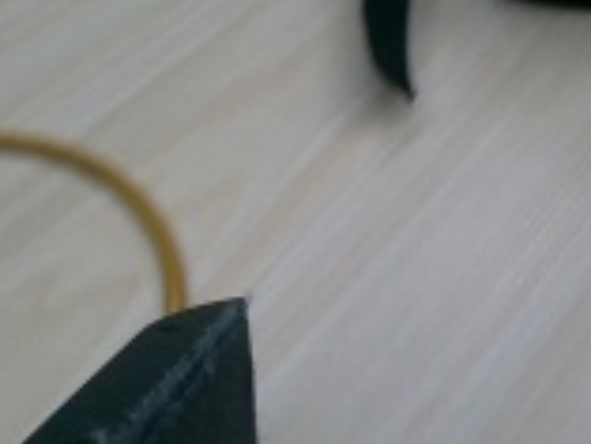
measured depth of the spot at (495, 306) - 20.0 centimetres
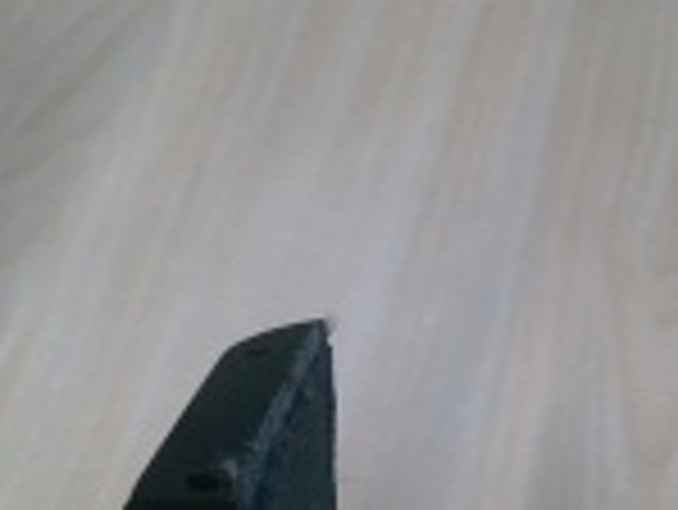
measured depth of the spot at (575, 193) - 25.0 centimetres
